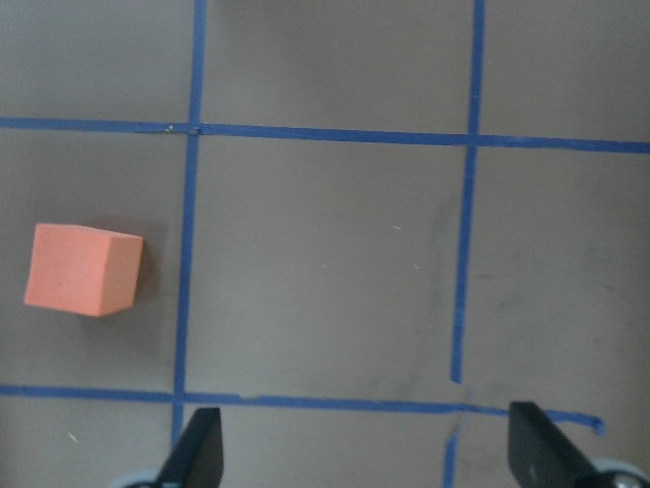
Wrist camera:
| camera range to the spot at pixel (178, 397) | 0.416 metres |
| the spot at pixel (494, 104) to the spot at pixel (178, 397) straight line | 0.375 metres |
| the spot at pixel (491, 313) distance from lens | 0.413 metres |
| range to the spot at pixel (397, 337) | 0.414 metres |
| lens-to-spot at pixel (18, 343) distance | 0.416 metres |
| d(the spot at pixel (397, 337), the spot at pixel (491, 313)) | 0.084 metres |
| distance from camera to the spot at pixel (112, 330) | 0.415 metres |
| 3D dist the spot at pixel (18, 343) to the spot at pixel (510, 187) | 0.453 metres |
